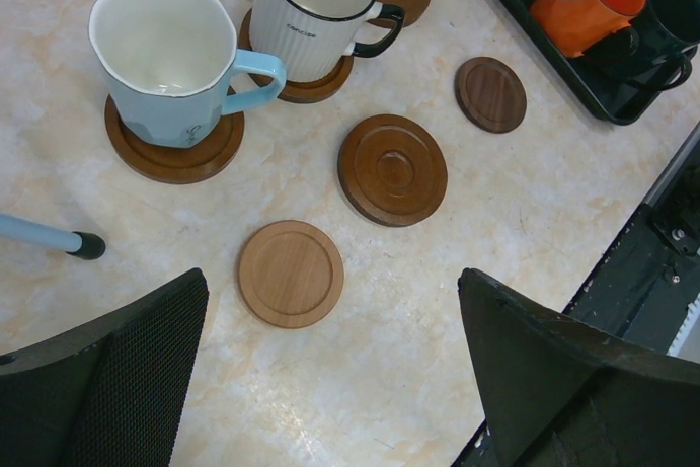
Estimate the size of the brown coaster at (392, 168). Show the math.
True size ≈ 10.7 cm
Opposite edges: (366, 120), (417, 221)
Size in the image = √((417 - 366)² + (221 - 120)²) = 113 px
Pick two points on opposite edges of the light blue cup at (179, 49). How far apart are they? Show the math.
True size ≈ 8.4 cm
Opposite edges: (110, 89), (230, 21)
Size in the image = √((230 - 110)² + (89 - 21)²) = 138 px
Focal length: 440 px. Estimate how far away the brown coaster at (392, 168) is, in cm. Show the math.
Depth = focal length · true size / size in the image = 440 · 10.7 / 113 = 41.7 cm
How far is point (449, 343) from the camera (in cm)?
40.0
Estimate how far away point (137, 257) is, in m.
0.34
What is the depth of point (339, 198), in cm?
40.0
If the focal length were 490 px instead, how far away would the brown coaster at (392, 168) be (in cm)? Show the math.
Depth = focal length · true size / size in the image = 490 · 10.7 / 113 = 46.4 cm
